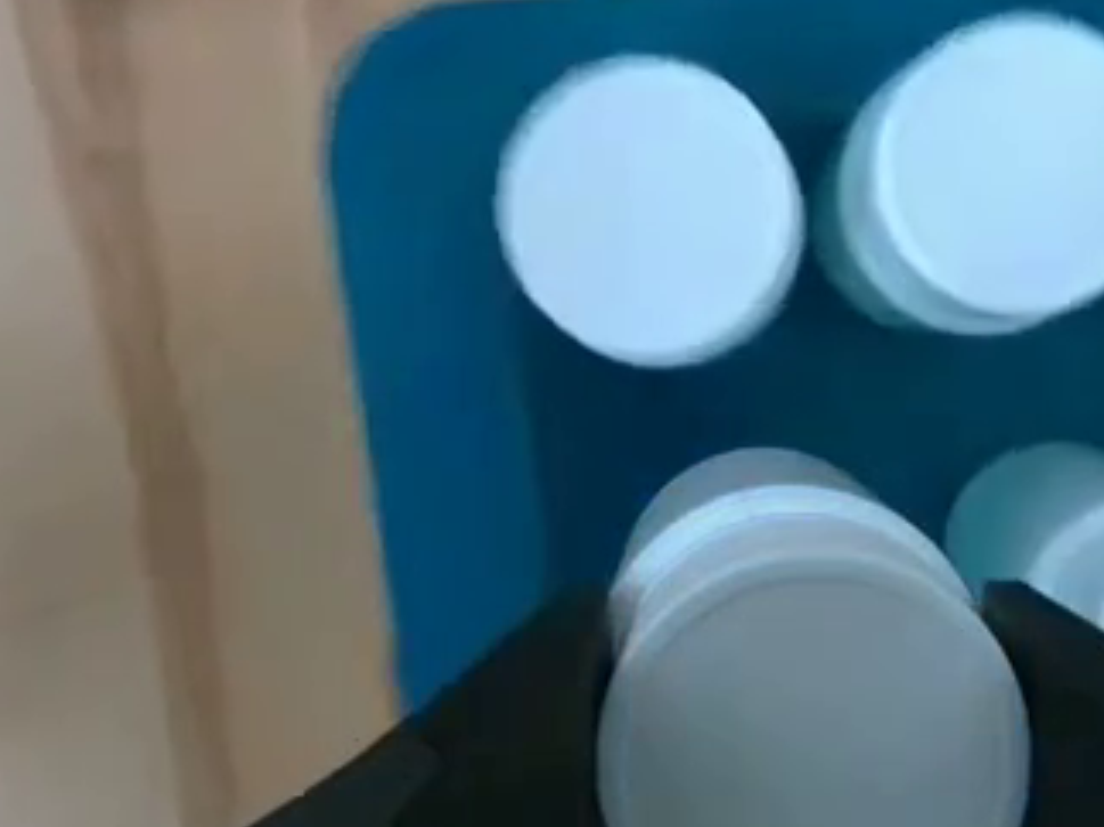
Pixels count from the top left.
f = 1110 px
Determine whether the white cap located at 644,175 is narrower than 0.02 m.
No.

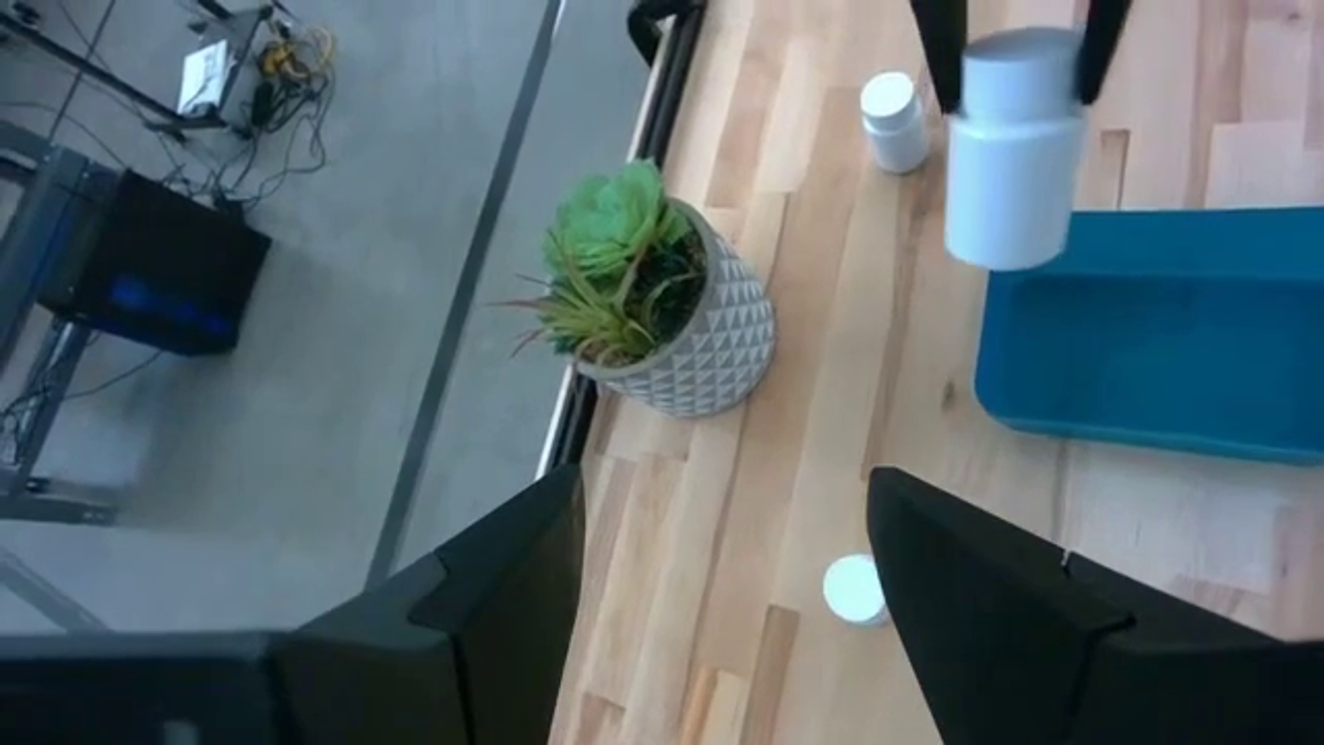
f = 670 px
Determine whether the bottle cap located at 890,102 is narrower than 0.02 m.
No.

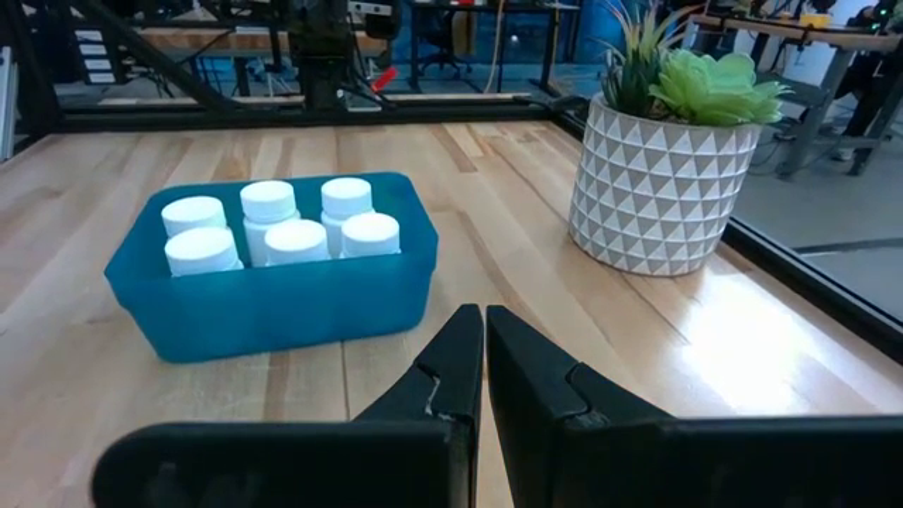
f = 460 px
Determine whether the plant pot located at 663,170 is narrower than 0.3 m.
Yes.

